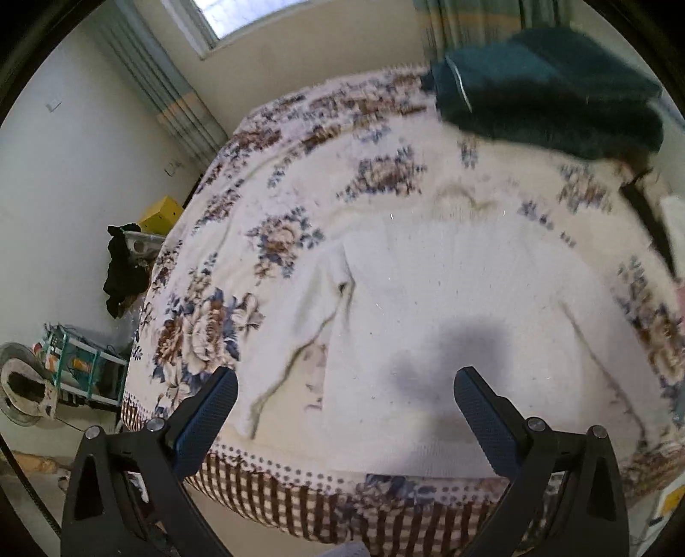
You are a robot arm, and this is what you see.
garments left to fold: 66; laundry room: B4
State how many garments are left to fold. 66 garments
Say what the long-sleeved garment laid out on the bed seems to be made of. Soft knitted fabric
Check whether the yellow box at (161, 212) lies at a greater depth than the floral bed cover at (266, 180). yep
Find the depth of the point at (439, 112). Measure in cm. 71 cm
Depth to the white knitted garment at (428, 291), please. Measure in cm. 47 cm
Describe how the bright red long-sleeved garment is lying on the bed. The long-sleeved garment spread out on the bed is white, not red.
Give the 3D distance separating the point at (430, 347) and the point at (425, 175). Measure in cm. 44 cm
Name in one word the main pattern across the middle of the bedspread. Floral
